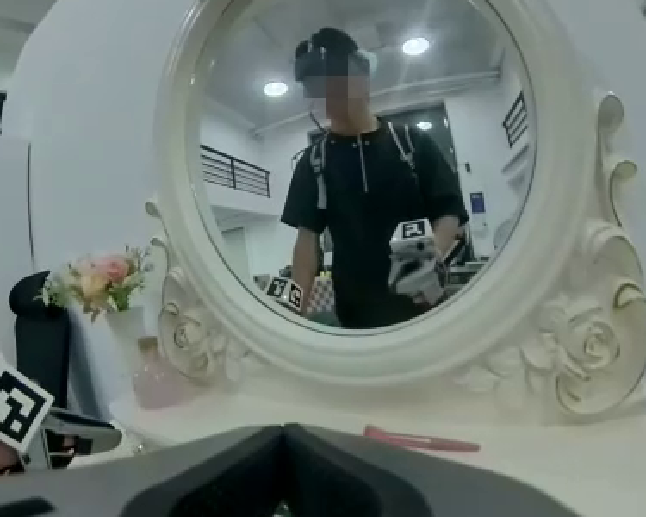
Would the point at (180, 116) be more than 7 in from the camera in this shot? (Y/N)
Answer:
Y.
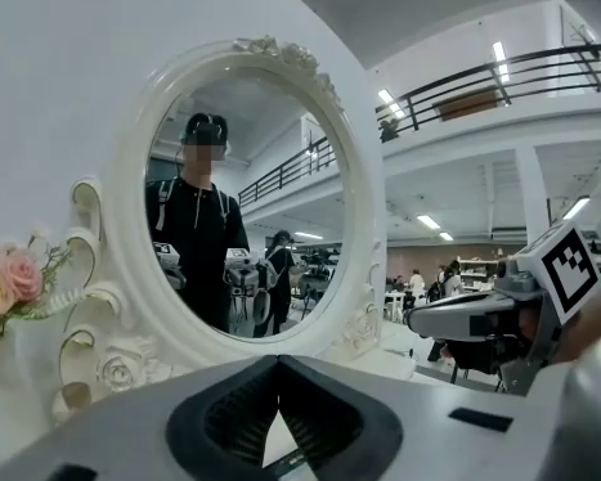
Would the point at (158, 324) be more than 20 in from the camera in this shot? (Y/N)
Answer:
N.
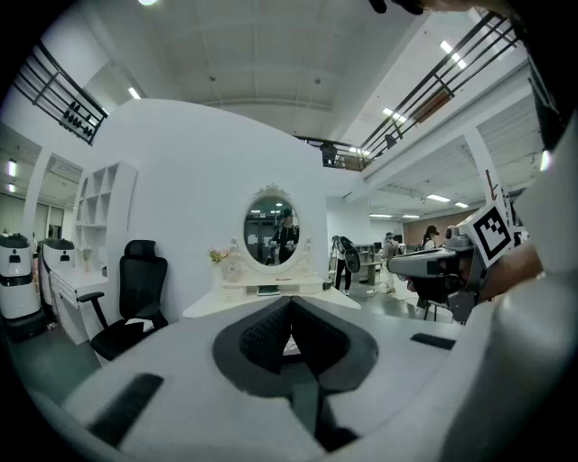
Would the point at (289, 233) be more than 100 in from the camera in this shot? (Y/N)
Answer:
N.
